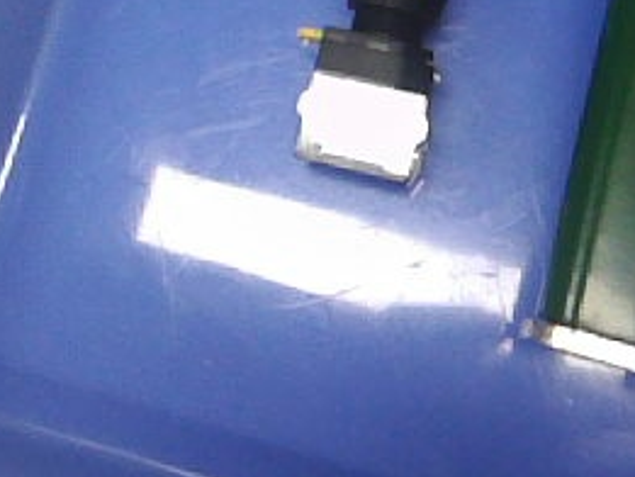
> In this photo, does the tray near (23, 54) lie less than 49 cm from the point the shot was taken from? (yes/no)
yes
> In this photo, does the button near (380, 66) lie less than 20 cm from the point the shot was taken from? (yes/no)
no
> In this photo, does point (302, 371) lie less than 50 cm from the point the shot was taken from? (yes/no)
yes
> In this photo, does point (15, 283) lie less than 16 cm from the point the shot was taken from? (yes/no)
no
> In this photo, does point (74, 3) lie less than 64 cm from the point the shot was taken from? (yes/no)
yes
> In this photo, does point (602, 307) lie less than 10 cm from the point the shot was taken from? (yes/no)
no
